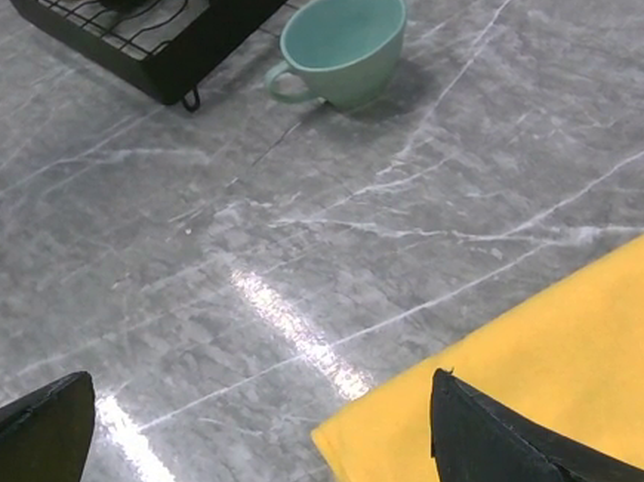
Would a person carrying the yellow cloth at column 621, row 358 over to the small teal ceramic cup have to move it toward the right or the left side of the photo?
left

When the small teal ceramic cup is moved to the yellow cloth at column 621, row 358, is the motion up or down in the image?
down

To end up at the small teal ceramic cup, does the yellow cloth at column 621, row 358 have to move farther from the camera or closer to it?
farther

